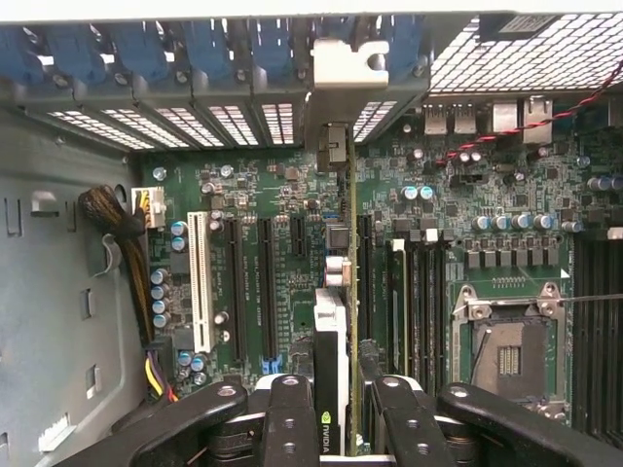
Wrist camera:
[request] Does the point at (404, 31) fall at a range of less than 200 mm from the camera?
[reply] yes
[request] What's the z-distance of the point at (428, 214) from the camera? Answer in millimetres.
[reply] roughly 245 mm
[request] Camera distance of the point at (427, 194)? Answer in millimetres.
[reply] roughly 237 mm
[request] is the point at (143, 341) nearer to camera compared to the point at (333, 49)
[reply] no
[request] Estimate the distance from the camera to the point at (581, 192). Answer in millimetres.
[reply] roughly 248 mm
